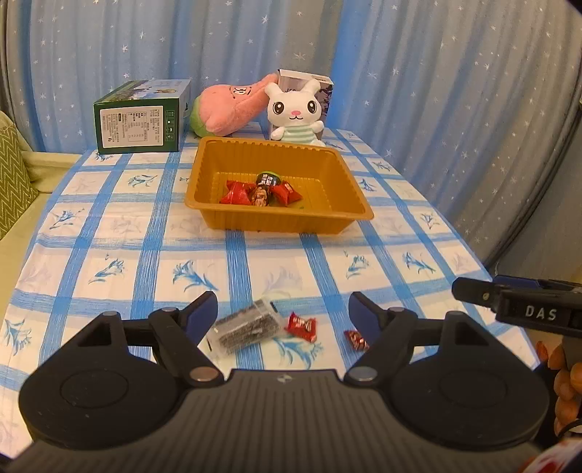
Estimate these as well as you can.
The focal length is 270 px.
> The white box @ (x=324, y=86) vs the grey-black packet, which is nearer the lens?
Between the white box @ (x=324, y=86) and the grey-black packet, the one closer to the camera is the grey-black packet.
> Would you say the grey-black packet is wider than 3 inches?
no
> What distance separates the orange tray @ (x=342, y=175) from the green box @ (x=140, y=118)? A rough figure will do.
The distance from the orange tray to the green box @ (x=140, y=118) is 17 inches.
